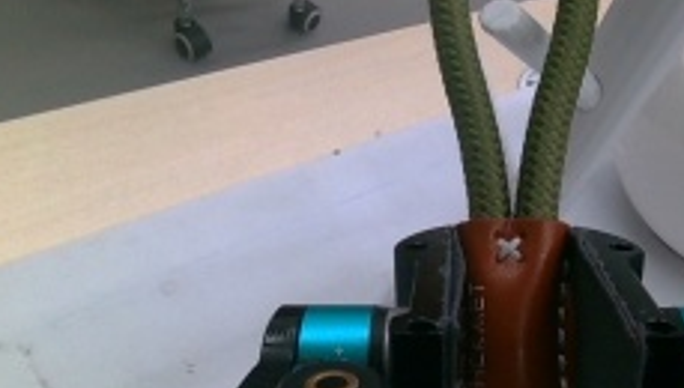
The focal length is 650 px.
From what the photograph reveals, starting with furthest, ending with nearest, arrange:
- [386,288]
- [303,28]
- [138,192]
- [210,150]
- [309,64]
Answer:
[303,28]
[309,64]
[210,150]
[138,192]
[386,288]

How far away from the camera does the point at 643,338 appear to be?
0.07 metres

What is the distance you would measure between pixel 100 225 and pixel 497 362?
0.724 feet

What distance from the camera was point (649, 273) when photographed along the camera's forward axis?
0.904 ft

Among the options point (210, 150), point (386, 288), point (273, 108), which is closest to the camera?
point (386, 288)

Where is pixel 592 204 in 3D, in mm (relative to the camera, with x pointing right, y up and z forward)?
(119, -4, 294)

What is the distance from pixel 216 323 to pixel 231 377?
0.02m

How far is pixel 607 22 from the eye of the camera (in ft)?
0.47

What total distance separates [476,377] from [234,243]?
185 millimetres

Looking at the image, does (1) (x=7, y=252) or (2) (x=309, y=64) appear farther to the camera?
(2) (x=309, y=64)

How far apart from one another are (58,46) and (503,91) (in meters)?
1.04

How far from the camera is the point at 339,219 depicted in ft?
0.92

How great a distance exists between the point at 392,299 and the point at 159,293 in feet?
0.28

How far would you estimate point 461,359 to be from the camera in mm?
82

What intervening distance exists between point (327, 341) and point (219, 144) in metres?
0.24

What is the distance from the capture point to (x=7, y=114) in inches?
44.01

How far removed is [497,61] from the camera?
1.279 feet

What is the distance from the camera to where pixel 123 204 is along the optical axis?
11.15 inches

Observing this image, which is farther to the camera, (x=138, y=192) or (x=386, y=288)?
(x=138, y=192)

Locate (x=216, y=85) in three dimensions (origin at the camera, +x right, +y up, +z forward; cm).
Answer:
(-6.0, 5.3, 34.2)

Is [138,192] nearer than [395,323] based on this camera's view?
No

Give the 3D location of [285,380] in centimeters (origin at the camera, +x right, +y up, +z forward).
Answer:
(-0.6, -2.0, 7.1)

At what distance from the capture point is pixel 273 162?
31.4cm
